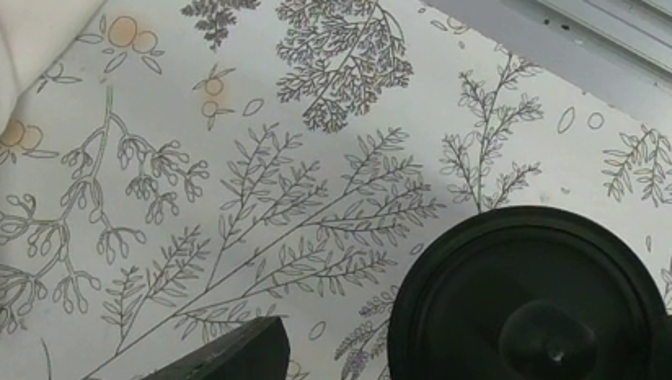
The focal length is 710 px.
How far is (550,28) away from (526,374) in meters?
0.214

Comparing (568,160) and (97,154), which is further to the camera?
(97,154)

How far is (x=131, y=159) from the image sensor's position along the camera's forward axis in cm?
29.1

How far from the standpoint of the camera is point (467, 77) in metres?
0.274

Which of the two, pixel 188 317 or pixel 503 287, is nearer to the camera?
pixel 503 287

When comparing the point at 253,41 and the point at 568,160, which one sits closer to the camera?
the point at 568,160

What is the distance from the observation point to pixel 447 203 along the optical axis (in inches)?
10.44

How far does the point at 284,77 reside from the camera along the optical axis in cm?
28.7

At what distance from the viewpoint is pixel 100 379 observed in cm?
27.5

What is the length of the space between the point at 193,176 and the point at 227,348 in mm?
165

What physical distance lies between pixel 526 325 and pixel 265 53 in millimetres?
201

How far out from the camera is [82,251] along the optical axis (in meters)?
0.286

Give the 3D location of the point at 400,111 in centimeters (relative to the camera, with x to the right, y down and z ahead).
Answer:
(2.6, -3.0, 27.6)

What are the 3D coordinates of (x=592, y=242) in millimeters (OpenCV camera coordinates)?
(56, 11, 146)

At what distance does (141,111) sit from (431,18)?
118 millimetres

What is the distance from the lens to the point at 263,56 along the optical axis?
0.291 m

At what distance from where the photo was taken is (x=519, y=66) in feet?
0.890

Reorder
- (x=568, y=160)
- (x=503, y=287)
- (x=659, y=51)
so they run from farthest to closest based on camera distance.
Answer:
1. (x=659, y=51)
2. (x=568, y=160)
3. (x=503, y=287)

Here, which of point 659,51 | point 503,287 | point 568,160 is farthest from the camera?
point 659,51

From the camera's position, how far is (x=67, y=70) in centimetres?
30.3

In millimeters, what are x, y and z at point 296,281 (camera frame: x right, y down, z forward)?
(-14, 34, 269)

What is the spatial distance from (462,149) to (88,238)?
0.145 m

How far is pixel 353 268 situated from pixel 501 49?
103 millimetres
